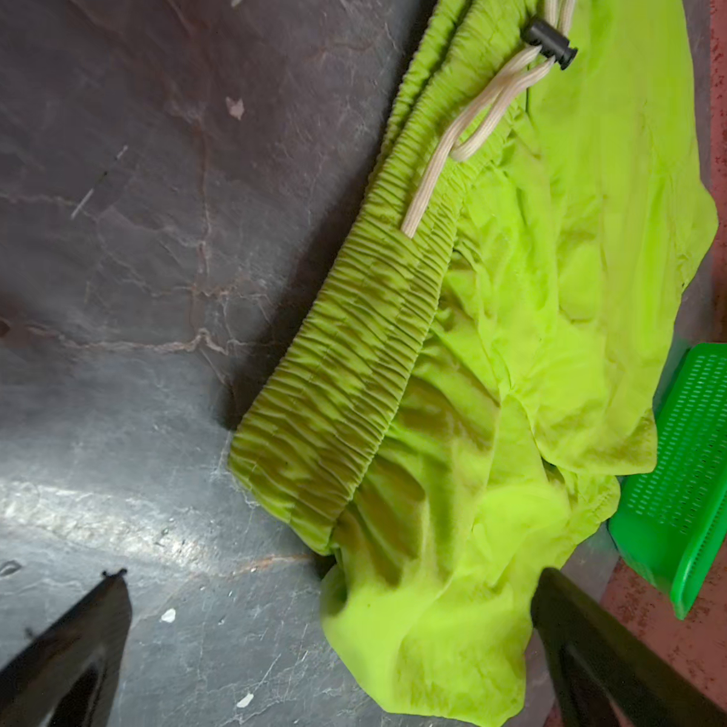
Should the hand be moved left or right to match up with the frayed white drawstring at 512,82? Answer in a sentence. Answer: Relative to my fingers, the frayed white drawstring at 512,82 is on my right.
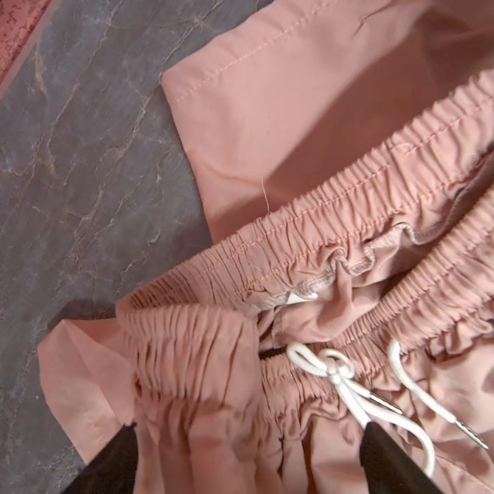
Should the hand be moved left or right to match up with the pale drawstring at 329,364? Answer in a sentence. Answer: Relative to my fingers, the pale drawstring at 329,364 is on my right.
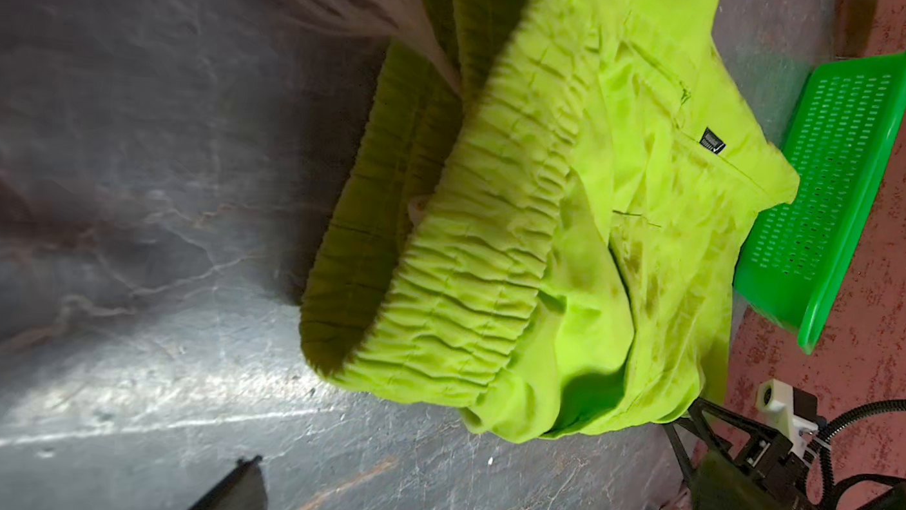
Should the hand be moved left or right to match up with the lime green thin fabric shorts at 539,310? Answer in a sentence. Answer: Relative to my fingers, the lime green thin fabric shorts at 539,310 is on my right.
